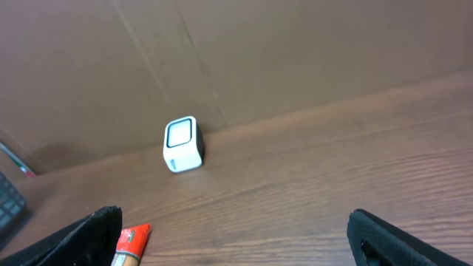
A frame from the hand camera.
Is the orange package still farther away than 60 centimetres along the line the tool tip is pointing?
No.

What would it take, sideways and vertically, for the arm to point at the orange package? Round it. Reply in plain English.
The move is 19 centimetres to the left and 29 centimetres down.

